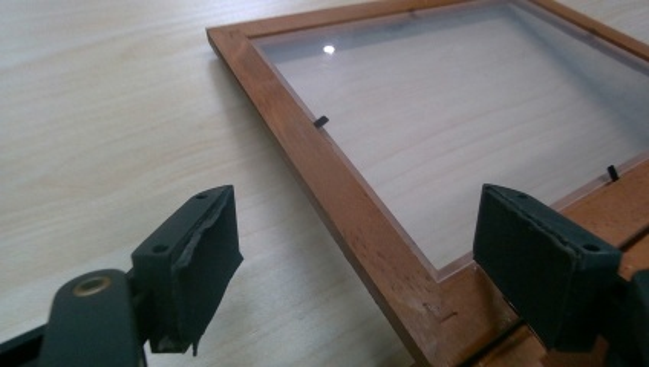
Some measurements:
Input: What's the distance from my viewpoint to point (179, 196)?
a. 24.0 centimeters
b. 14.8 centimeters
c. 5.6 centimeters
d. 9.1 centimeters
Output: b
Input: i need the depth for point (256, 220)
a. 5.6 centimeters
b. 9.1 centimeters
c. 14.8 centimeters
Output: c
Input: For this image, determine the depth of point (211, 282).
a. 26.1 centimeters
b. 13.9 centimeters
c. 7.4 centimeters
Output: c
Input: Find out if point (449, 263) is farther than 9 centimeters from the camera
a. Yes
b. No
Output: a
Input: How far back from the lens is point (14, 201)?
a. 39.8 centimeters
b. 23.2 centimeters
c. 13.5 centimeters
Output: c
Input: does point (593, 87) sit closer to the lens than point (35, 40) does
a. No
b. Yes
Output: a
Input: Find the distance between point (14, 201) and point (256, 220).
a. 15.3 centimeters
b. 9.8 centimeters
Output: b
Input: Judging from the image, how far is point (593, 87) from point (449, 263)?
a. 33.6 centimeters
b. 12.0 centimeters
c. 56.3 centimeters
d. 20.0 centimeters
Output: d
